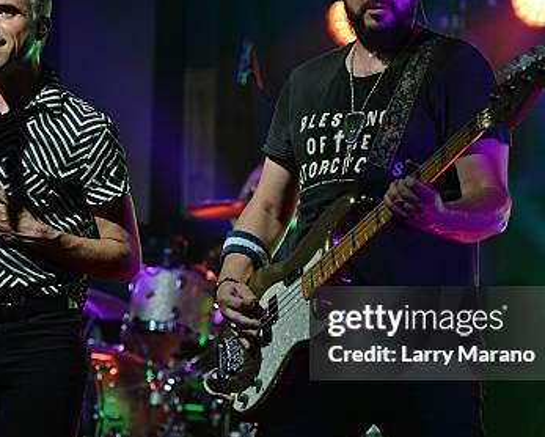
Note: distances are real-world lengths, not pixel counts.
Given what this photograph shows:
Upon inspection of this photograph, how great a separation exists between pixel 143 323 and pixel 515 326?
3.81 metres

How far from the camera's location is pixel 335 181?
10.8ft

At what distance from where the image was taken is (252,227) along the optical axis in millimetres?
3536

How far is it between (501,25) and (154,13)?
2.96 m

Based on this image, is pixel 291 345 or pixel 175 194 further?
pixel 175 194

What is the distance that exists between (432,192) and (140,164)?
6.67 meters

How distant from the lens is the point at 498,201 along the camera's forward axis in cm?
305

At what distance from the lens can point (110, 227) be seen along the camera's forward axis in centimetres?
365

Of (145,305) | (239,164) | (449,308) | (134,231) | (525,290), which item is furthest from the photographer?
(239,164)

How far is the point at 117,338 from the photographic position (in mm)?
8694

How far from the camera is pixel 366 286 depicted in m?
3.15

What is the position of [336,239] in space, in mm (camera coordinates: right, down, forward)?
(159, 52, 3187)

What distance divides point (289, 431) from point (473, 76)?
3.26 feet

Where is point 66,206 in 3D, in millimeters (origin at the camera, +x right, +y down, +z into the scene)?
(-580, -33, 3609)

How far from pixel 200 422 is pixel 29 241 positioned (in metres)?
4.60

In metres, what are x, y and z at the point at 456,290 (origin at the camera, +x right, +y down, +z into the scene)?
(0.45, 0.17, 3.14)

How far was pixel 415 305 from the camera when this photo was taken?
3.16 m

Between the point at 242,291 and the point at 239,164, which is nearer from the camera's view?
the point at 242,291

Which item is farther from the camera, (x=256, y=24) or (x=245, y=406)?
(x=256, y=24)

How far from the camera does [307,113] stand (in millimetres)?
3447

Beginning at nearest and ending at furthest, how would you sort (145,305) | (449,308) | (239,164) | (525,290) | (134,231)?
(449,308), (134,231), (525,290), (145,305), (239,164)

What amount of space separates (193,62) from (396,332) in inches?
260

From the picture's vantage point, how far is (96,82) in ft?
31.5
